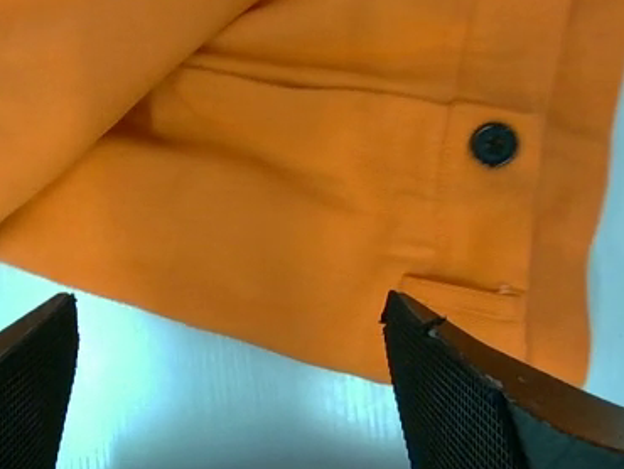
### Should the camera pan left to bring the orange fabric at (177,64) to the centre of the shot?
Yes

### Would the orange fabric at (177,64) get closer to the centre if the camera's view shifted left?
Yes

